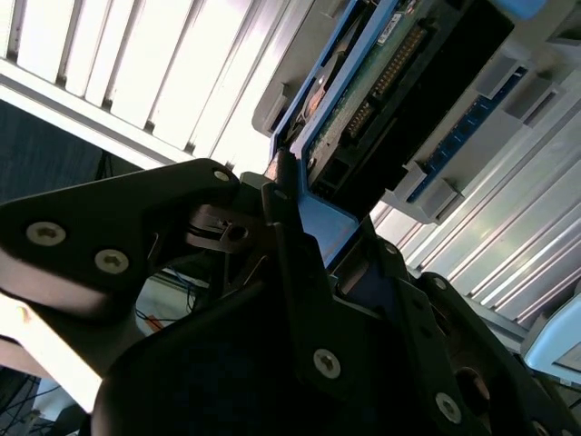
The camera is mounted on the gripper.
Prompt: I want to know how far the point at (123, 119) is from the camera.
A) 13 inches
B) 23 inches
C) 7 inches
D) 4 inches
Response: A

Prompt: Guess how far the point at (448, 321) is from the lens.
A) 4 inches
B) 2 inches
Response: A

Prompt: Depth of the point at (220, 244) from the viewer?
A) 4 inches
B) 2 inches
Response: A

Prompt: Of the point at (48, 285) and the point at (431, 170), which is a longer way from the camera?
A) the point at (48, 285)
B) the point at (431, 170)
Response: B

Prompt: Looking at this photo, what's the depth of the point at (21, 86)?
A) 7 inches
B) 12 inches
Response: B

